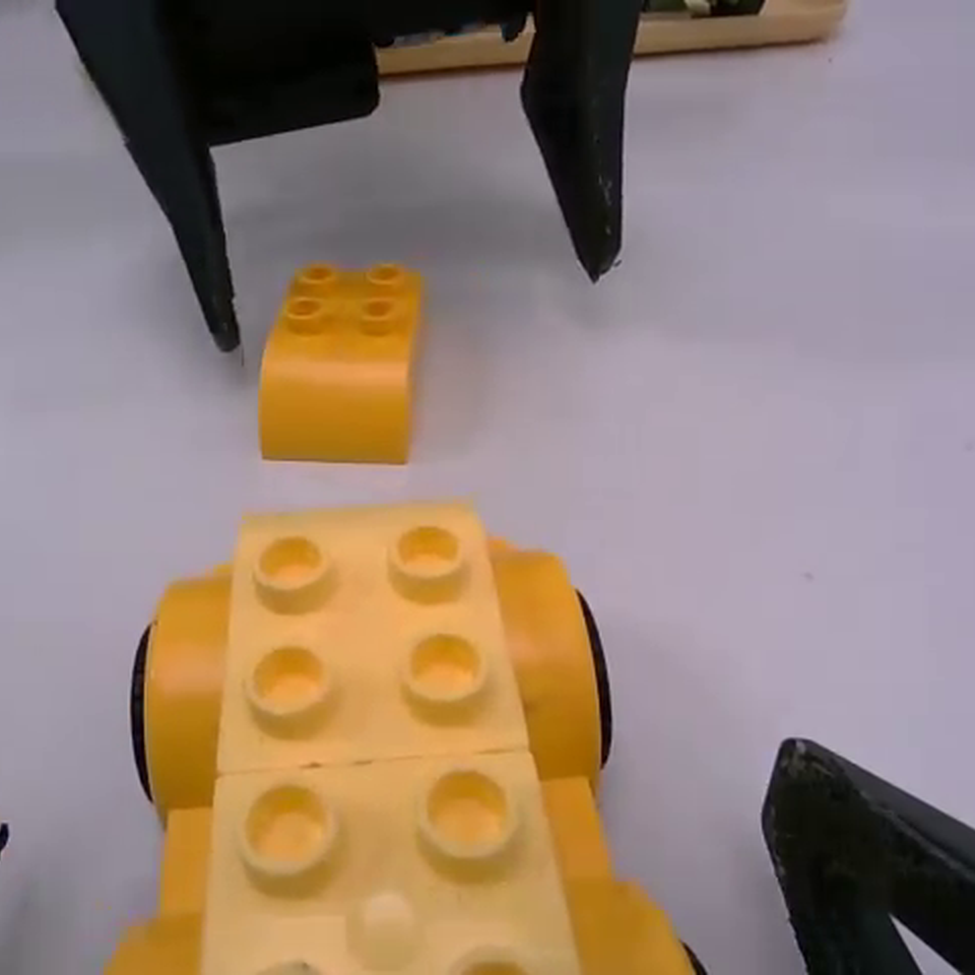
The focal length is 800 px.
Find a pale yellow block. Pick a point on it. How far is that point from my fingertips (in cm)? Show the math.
Where the fingertips would meet: at (379, 789), depth ≈ 9.5 cm
Pale yellow block: at (409, 864), depth ≈ 7.1 cm
Forward = object depth − fingertip depth = 7.1 − 9.5 = -2.4 cm
Right of the fingertips ≈ 0.2 cm
Down from the fingertips ≈ -0.2 cm
Total distance = √(forward² + right² + down²) = √((-2.4)² + 0.2² + (-0.2)²) = 2.4 cm
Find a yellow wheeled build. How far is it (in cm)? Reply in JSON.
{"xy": [374, 699], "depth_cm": 8.3}
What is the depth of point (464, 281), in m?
0.23
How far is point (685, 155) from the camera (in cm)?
29.2
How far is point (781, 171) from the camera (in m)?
0.28
